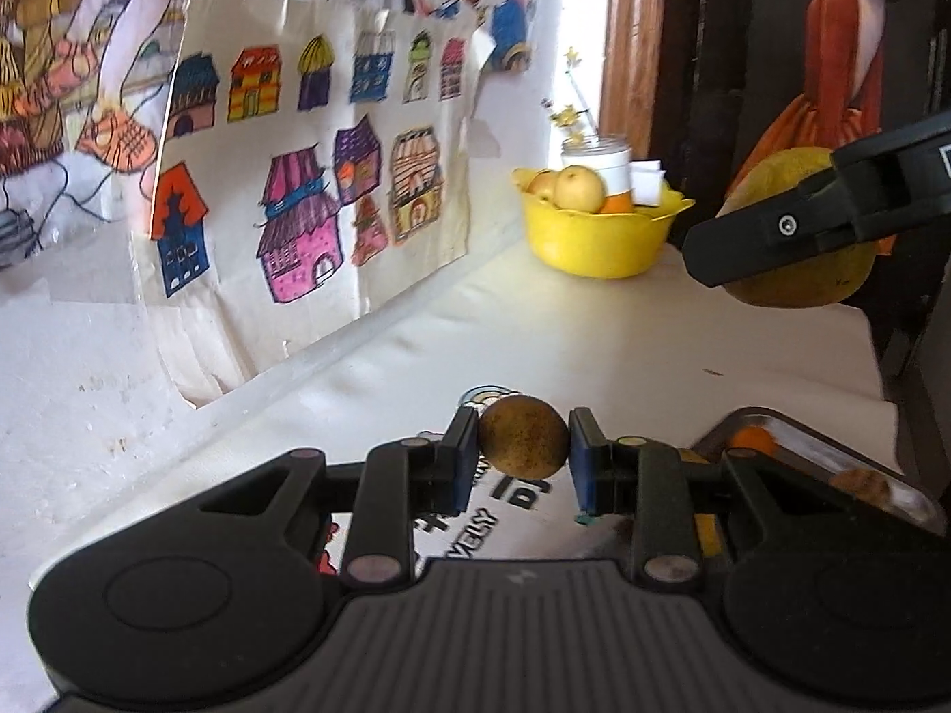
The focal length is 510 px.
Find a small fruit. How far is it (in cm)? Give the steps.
Pixel: (523, 437)
Endpoints: (523, 395), (523, 479)
Size in the image = 479 - 395 = 84 px
Real size: about 2.5 cm
Depth = focal length * real size / size in the image = 510 * 2.5 / 84 = 15.2 cm
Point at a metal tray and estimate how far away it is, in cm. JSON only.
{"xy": [804, 449], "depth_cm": 34.6}
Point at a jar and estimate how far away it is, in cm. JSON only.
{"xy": [607, 156], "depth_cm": 54.5}
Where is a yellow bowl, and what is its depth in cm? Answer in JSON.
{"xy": [595, 246], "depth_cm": 55.5}
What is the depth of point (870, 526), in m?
0.060
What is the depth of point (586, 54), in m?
0.643
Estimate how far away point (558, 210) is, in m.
0.536
